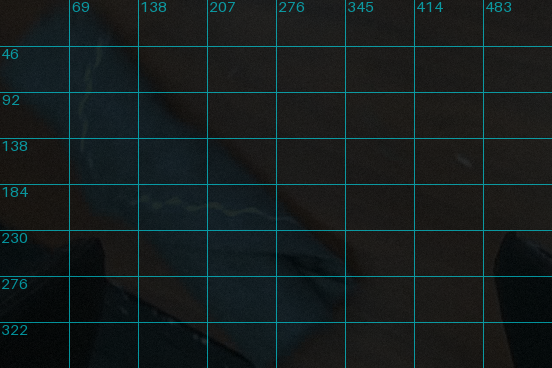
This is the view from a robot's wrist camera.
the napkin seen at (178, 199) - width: 75 mm.
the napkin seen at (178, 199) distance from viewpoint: 395 mm.
